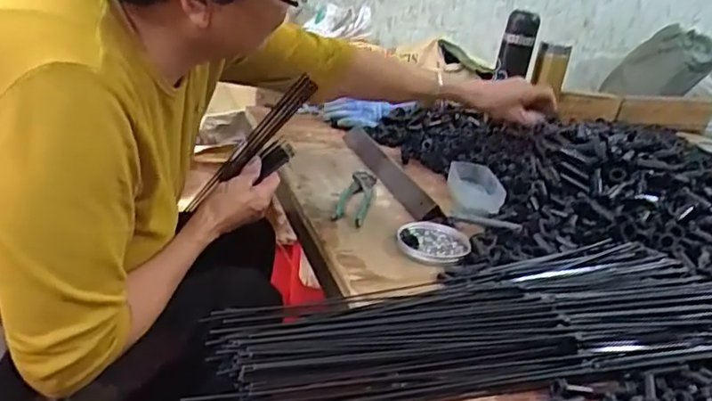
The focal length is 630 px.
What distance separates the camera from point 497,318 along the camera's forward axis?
59.5 cm

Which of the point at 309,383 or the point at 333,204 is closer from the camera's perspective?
the point at 309,383

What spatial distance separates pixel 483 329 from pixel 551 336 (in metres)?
0.064

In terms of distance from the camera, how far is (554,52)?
3.903 feet

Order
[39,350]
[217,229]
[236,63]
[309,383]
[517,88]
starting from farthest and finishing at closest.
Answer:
[517,88] → [236,63] → [217,229] → [39,350] → [309,383]

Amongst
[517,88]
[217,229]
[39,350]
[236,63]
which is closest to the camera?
[39,350]

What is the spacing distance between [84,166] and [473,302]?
37.7 cm

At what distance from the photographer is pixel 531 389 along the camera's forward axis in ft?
1.819

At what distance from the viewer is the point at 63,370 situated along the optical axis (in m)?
0.601

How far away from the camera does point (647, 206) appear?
2.889 ft

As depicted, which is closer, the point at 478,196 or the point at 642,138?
the point at 478,196

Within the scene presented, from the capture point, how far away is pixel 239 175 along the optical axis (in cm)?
80.6

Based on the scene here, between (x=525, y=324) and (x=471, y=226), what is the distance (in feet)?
0.780

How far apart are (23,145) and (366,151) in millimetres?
569

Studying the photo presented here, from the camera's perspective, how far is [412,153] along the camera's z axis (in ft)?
3.410

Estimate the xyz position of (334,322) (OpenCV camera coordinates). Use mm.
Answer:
(-19, 108, 565)

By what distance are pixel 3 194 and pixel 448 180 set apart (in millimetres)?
603

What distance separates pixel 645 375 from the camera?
0.578 metres

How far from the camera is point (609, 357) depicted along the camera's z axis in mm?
584

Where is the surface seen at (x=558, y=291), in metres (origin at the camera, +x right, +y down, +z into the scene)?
(0.206, 0.093, 0.644)

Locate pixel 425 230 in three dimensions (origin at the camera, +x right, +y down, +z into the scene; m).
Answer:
(0.088, 0.038, 0.797)

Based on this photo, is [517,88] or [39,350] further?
[517,88]

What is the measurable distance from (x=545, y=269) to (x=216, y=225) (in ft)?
1.259
